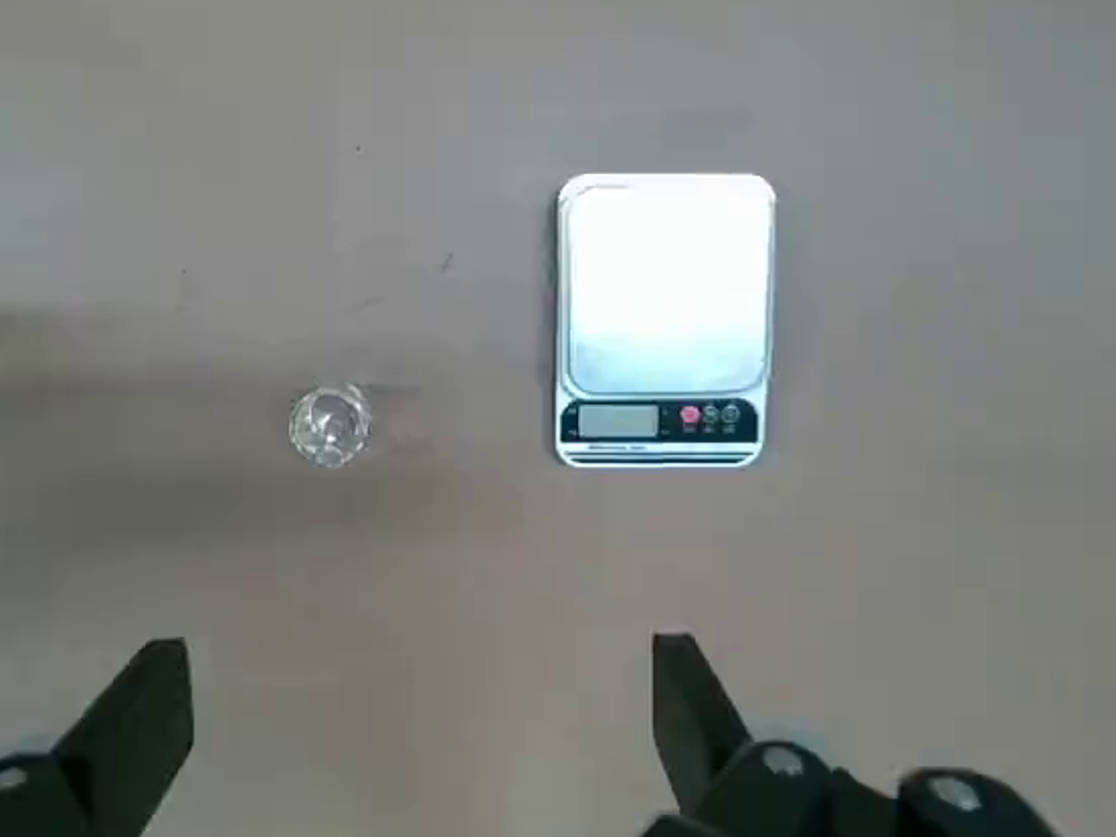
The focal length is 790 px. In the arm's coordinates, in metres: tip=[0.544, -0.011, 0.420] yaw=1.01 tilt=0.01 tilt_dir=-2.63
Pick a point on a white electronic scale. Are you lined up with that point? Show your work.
White electronic scale: at (668, 294)
Going straight down, the gripper lands at: (466, 377)
Error right in the picture ≈ 0.137 m
Error up in the picture ≈ 0.059 m
Picture right, in the arm's axes = (cos(yaw), sin(yaw)) = (cos(1.01), sin(1.01)) = (0.532, 0.847)
Picture up, in the arm's axes = (-sin(yaw), cos(yaw)) = (-0.847, 0.532)
Move = error right * picture right + error up * picture up = 0.137 * (0.532, 0.847) + 0.059 * (-0.847, 0.532) = (0.023, 0.147) m
Target = tip + move = (0.544, -0.011) + (0.023, 0.147) = (0.567, 0.136) m
Length of the move = sqrt(0.023^2 + 0.147^2) = 0.149 m
Lined up (within 0.02 m)? 0.149 >= 0.02, so no
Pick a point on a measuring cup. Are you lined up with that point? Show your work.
Measuring cup: at (328, 425)
Going straight down, the gripper lands at: (466, 377)
Error right in the picture ≈ -0.101 m
Error up in the picture ≈ -0.034 m
Picture right, in the arm's axes = (cos(yaw), sin(yaw)) = (cos(1.01), sin(1.01)) = (0.532, 0.847)
Picture up, in the arm's axes = (-sin(yaw), cos(yaw)) = (-0.847, 0.532)
Move = error right * picture right + error up * picture up = -0.101 * (0.532, 0.847) + (-0.034) * (-0.847, 0.532) = (-0.025, -0.104) m
Target = tip + move = (0.544, -0.011) + (-0.025, -0.104) = (0.519, -0.115) m
Length of the move = sqrt((-0.025)^2 + (-0.104)^2) = 0.107 m
Lined up (within 0.02 m)? 0.107 >= 0.02, so no
